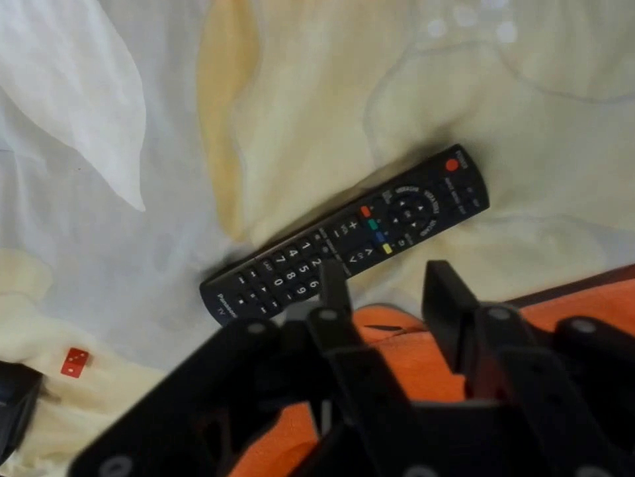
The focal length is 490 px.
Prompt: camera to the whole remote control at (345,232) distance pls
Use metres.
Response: 0.334m

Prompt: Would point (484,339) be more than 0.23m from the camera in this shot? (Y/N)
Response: N

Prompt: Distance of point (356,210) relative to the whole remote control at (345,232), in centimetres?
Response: 1.7cm

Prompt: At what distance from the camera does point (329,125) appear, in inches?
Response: 12.5in

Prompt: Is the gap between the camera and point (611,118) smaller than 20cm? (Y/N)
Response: N

